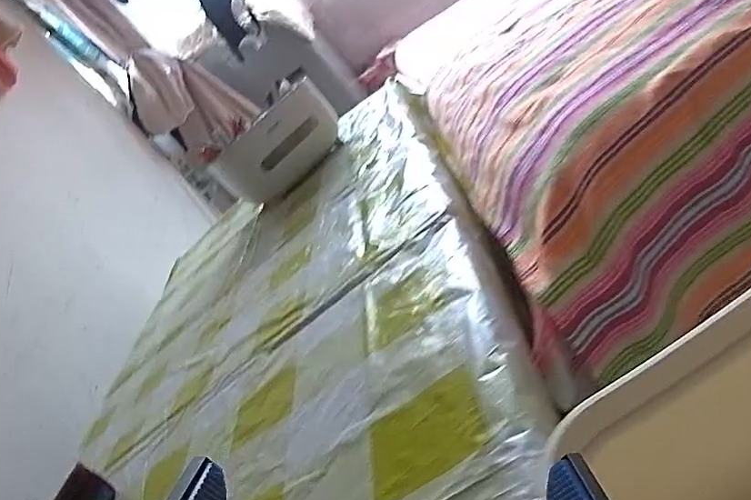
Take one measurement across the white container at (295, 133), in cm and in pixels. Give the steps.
True size ≈ 19.6 cm
Edges: (232, 192), (327, 103)
Size in the image = √((327 − 232)² + (192 − 103)²) = 130 px
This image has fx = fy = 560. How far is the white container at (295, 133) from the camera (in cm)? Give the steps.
Depth = focal length × true size ÷ size in the image = 560 × 19.6 ÷ 130 = 84.4 cm
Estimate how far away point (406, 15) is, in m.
2.373
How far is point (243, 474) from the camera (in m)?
0.309
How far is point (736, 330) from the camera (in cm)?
15.2
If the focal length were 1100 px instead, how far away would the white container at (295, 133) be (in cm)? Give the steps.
Depth = focal length × true size ÷ size in the image = 1100 × 19.6 ÷ 130 = 165.8 cm
